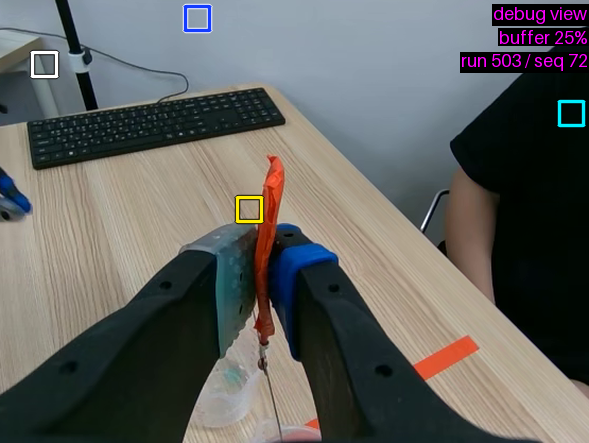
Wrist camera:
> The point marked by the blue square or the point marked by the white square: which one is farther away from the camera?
point marked by the white square
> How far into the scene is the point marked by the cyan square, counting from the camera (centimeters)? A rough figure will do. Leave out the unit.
54
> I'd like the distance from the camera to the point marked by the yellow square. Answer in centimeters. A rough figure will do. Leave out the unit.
61
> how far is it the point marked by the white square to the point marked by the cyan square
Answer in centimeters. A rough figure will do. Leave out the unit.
106
